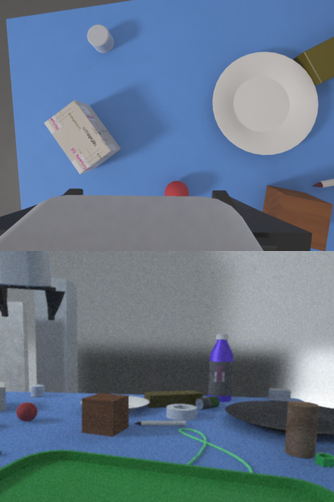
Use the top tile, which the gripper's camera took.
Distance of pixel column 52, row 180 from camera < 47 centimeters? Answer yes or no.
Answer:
Yes.
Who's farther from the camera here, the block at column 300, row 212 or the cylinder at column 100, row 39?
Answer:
cylinder
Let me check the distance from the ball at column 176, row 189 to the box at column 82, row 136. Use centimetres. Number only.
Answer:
13.9
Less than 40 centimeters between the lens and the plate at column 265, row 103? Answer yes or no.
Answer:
Yes.
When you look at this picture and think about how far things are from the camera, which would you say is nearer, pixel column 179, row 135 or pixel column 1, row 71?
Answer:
pixel column 179, row 135
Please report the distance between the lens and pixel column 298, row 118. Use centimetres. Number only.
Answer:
30.2
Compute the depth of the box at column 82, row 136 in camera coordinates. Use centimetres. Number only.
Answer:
27.6
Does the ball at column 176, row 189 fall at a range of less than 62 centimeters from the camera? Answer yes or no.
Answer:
Yes.
